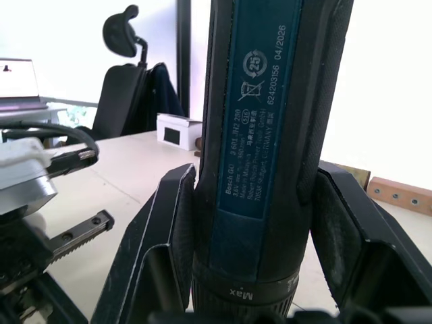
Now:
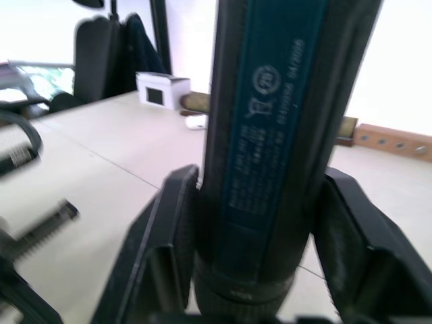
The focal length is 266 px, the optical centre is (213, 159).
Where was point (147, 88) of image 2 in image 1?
[166, 128]
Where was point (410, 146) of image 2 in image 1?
[425, 202]
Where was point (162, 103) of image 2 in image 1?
[178, 143]
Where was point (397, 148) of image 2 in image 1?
[413, 204]
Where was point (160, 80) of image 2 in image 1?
[178, 121]
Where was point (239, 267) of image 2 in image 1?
moved
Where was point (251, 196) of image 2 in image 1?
moved
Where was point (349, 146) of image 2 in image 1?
hidden
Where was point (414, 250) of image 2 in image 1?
on the gripper
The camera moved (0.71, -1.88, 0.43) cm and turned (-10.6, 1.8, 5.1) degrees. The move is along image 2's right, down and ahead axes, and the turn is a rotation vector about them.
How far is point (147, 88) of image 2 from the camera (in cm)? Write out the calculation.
Same point in image 1: (166, 128)
Lens distortion: small
With the camera's turn undone = (166, 128) rotated by (10.6, -1.8, -5.1) degrees = (150, 81)
Shift in y = 81 − 88 = -7 px, too small to triangulate
Depth by eye ≈ 78.9 cm
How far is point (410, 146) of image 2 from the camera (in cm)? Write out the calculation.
Same point in image 1: (425, 202)
Lens distortion: too large to triangulate
Depth by eye ≈ 46.3 cm
